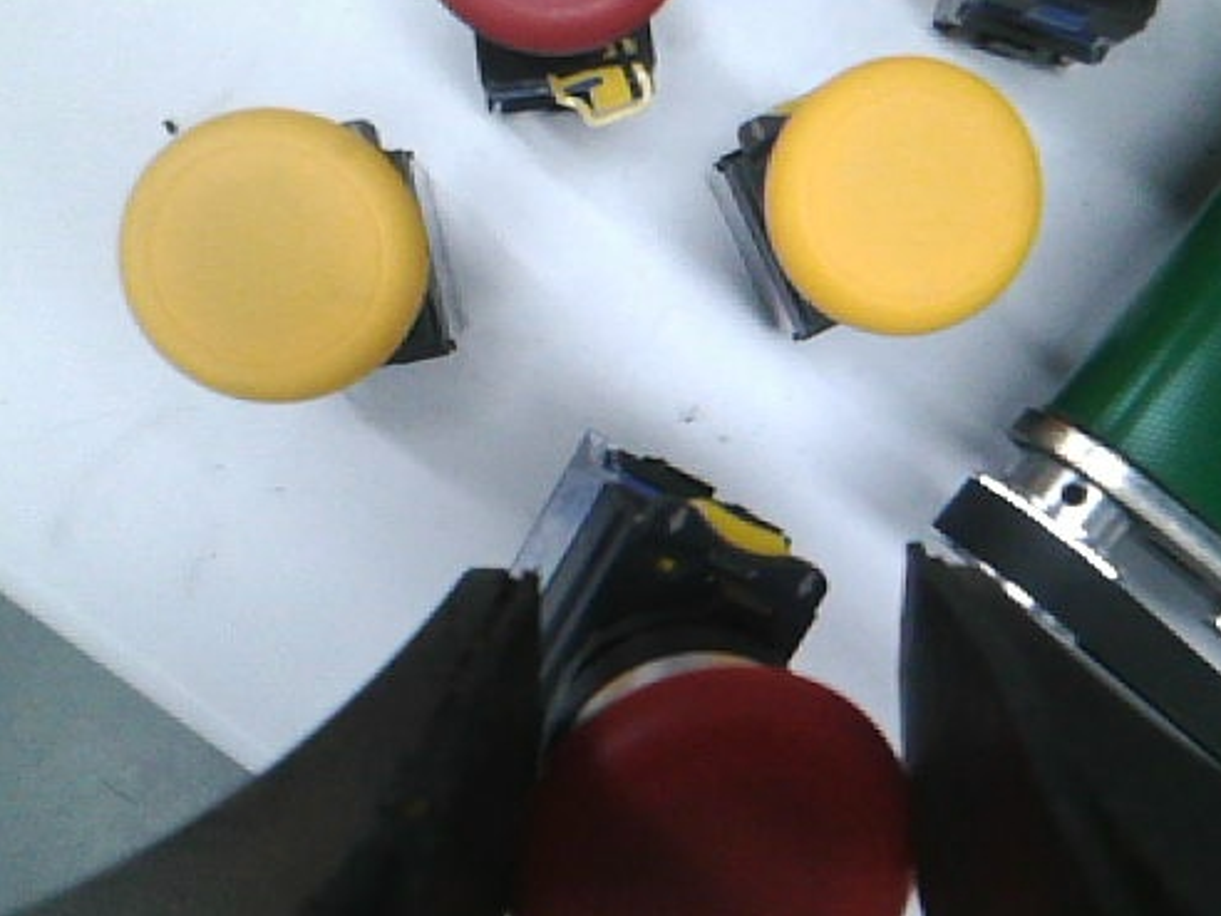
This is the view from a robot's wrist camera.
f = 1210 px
Prompt: What's the grasp width for the yellow button near x=274, y=232?
Options: 7.4 centimetres | 1.0 centimetres | 3.8 centimetres | 1.9 centimetres
Response: 3.8 centimetres

Prompt: Quick one: depth of the yellow button near x=274, y=232?
Options: 15.7 centimetres | 33.8 centimetres | 72.5 centimetres
Response: 15.7 centimetres

